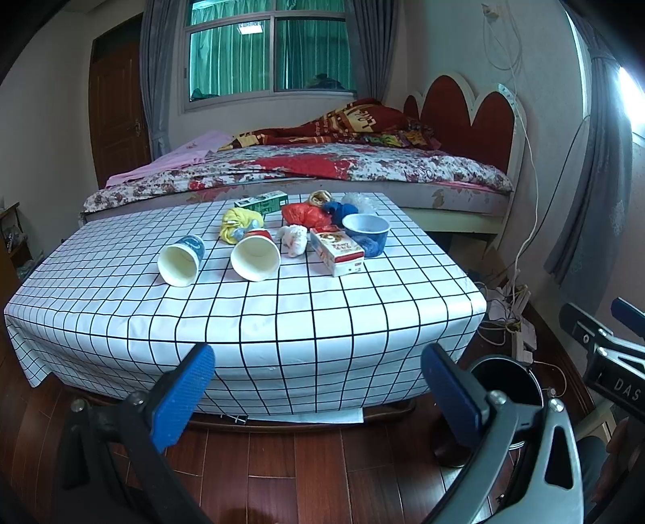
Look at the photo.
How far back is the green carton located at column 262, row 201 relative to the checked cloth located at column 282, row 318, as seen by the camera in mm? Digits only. 276
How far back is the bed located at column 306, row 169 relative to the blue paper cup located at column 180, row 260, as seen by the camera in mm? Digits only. 410
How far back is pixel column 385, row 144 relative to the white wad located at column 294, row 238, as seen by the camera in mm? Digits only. 953
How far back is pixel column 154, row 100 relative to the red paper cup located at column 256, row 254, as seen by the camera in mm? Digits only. 1045
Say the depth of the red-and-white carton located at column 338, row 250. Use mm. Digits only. 362
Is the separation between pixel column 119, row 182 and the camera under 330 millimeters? no
